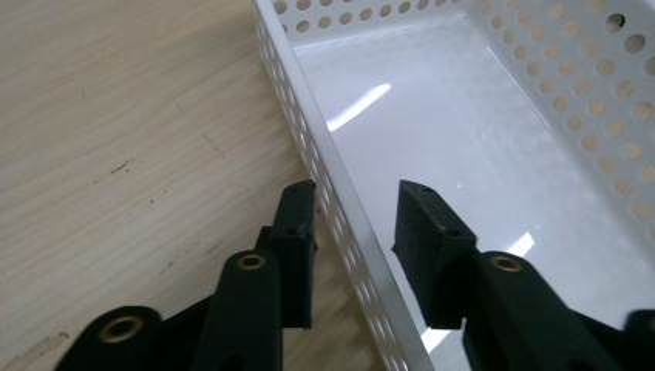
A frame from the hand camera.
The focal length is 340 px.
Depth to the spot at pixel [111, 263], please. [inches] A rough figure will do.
6 inches
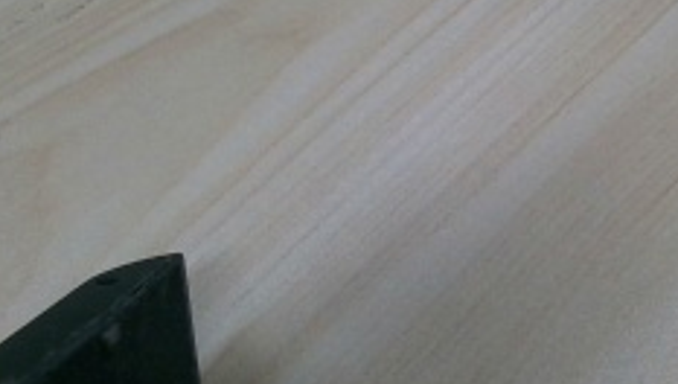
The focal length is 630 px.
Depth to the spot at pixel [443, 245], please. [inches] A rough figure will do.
4 inches
